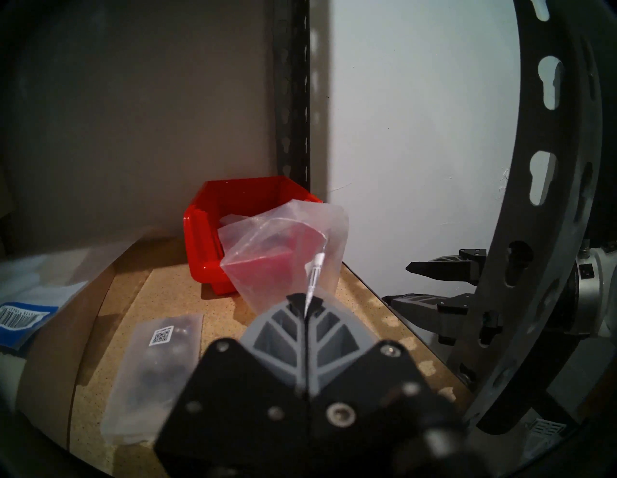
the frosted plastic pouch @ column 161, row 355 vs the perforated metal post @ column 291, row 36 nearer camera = frosted plastic pouch
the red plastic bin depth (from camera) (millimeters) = 275
